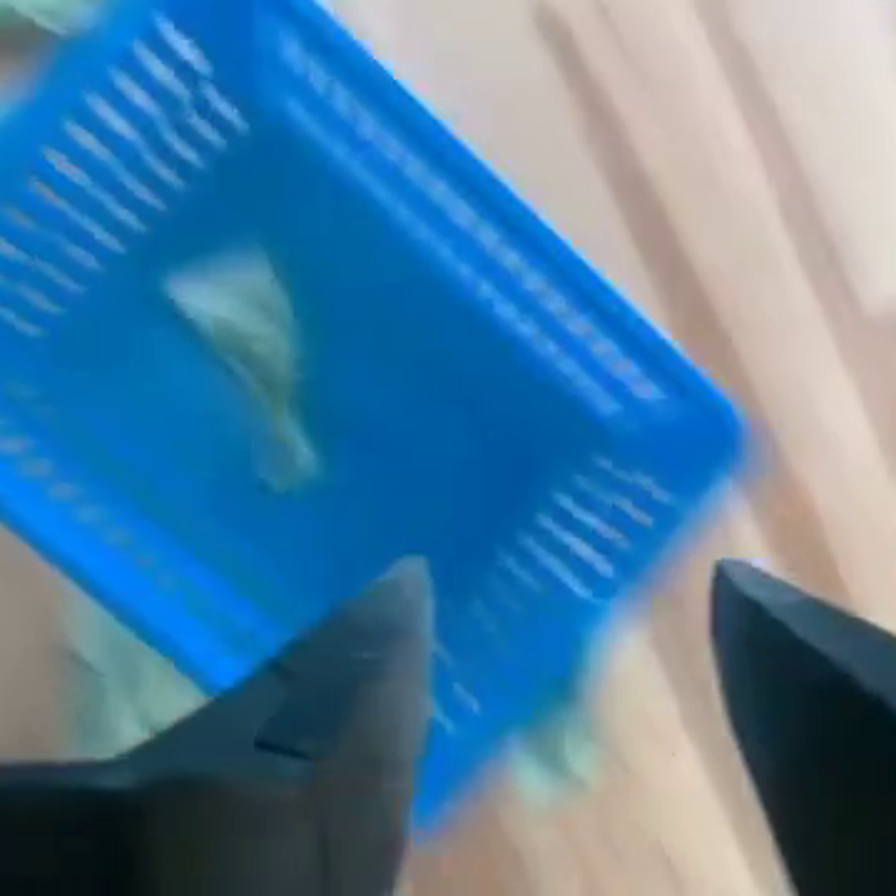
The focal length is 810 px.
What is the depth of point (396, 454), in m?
0.210
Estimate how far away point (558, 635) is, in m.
0.183
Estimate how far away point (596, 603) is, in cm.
18.0
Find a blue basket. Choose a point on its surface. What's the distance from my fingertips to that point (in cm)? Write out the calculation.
Where the fingertips would meet: pixel (584, 588), depth ~ 10.9 cm
Blue basket: pixel (528, 439), depth ~ 21.3 cm
Ahead = object depth - fingertip depth = 21.3 - 10.9 = 10.4 cm
Right of the fingertips ~ -0.5 cm
Down from the fingertips ~ -2.1 cm
Total distance = sqrt(ahead**2 + right**2 + down**2) = sqrt(10.4**2 + (-0.5)**2 + (-2.1)**2) = 10.6 cm
